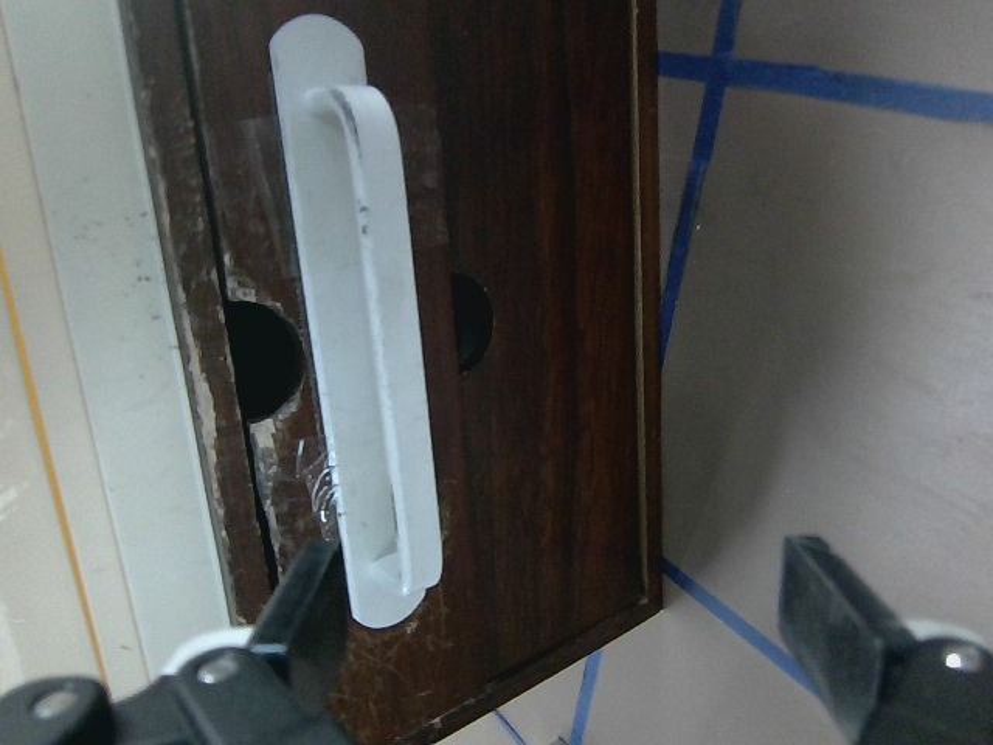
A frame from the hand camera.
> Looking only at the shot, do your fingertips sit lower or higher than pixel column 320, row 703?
In the shot, the fingertips appear higher than pixel column 320, row 703.
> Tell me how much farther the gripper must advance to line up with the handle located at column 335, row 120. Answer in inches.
Close to 2.9 in.
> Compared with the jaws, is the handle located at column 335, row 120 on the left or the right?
It's left for the handle located at column 335, row 120.
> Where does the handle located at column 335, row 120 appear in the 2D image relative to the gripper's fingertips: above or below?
The handle located at column 335, row 120 appears above the gripper's fingertips in the 2D image.
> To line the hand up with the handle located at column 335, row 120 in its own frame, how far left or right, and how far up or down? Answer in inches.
It's 2.5 in left and 3.9 in up.
